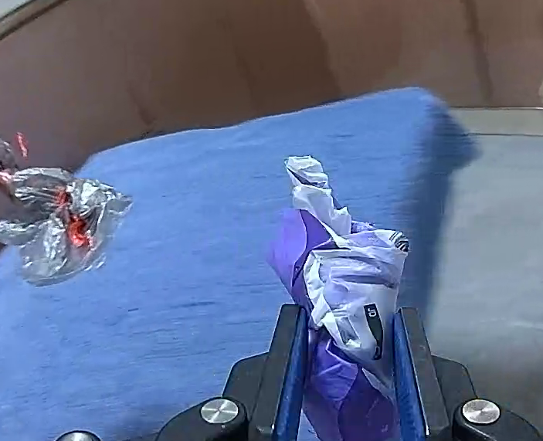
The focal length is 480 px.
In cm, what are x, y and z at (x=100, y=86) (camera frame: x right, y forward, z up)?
(-33.5, 84.9, 24.9)

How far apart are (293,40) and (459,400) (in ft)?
4.094

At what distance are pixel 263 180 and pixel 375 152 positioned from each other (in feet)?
0.377

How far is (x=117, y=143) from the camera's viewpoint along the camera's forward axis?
89.5cm

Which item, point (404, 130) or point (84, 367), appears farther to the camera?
point (404, 130)

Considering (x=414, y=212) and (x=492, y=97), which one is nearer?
(x=414, y=212)

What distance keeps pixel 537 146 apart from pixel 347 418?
3.849 ft

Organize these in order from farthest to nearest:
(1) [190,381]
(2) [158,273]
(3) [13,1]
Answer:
1. (3) [13,1]
2. (2) [158,273]
3. (1) [190,381]

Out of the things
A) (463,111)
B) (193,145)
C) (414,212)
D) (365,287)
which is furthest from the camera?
(463,111)

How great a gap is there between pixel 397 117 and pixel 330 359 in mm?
387

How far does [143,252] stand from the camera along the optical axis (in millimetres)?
465

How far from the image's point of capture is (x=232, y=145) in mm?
570

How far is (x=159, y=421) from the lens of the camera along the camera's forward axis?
0.285 m

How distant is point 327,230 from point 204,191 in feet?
1.254

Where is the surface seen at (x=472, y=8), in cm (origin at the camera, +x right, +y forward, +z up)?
(45.9, 96.9, 50.1)

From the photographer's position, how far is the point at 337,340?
4.30 inches

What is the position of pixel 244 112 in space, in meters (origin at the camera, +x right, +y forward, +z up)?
(-0.068, 1.130, 0.258)

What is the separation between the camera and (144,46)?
2.973 ft

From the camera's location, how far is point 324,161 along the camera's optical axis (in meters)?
0.447

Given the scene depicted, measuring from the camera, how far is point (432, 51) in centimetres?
111.4

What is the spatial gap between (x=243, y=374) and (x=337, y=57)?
132.6 centimetres

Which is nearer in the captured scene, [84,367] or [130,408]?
[130,408]

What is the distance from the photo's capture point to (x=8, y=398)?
37.0 cm
